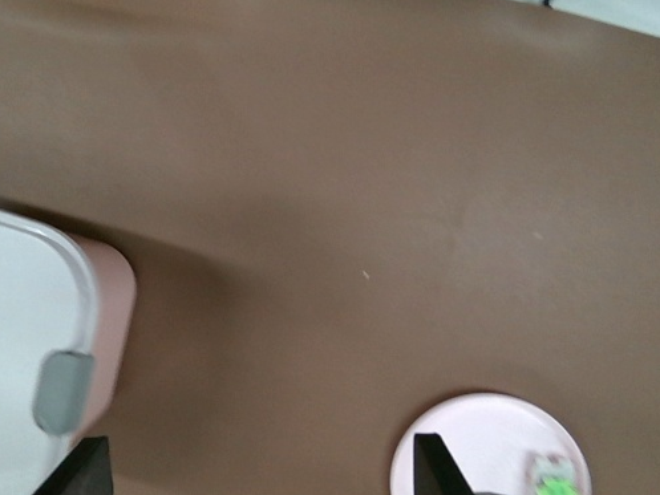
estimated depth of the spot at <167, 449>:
53.7cm.
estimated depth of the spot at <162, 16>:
51.8cm.
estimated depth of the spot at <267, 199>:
52.0cm.
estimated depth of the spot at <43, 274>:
37.6cm.
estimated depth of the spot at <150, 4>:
51.8cm.
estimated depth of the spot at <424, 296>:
51.6cm.
